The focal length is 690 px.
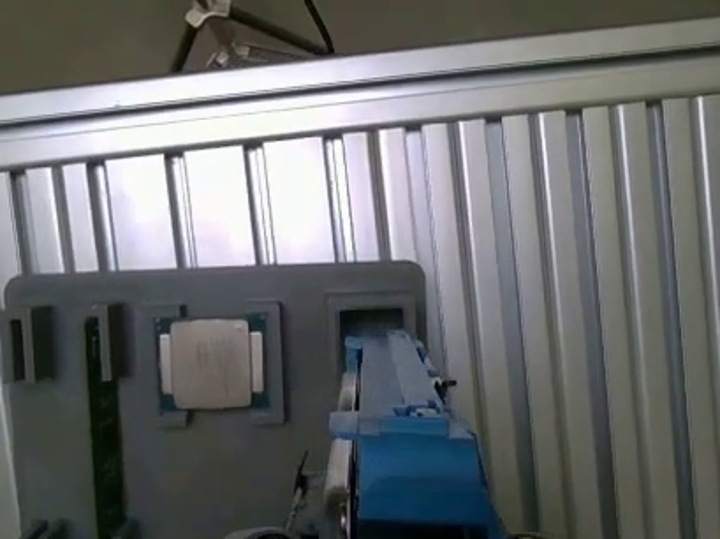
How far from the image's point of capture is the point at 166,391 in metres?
0.322

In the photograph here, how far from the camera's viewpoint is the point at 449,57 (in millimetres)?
338

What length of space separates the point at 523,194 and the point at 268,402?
16.1 cm

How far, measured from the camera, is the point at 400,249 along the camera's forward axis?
343 millimetres

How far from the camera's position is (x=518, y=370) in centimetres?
34.7

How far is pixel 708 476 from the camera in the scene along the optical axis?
35.1 centimetres

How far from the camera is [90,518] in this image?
334 millimetres

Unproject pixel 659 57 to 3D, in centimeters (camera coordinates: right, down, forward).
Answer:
(14.9, -10.6, 34.9)

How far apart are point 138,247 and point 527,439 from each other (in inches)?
8.55

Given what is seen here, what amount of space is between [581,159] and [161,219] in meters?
0.211

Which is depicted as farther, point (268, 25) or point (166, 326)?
point (268, 25)

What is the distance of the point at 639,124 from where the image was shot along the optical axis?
34.4 centimetres

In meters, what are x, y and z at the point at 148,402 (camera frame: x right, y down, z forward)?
(-0.103, 0.065, 0.332)

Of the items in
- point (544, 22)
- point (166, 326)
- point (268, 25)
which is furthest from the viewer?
point (544, 22)

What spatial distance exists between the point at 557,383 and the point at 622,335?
4.0 cm

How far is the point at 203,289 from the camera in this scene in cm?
33.3

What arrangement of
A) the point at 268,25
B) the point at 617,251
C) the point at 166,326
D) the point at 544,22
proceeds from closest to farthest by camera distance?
the point at 166,326 → the point at 617,251 → the point at 268,25 → the point at 544,22

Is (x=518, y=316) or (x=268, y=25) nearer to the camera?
(x=518, y=316)

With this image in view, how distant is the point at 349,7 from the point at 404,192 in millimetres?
850

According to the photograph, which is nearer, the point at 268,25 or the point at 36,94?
the point at 36,94

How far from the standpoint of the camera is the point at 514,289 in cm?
34.7

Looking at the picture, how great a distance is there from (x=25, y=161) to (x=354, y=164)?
163mm

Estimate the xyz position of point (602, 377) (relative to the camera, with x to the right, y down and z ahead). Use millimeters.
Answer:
(122, 55, 349)
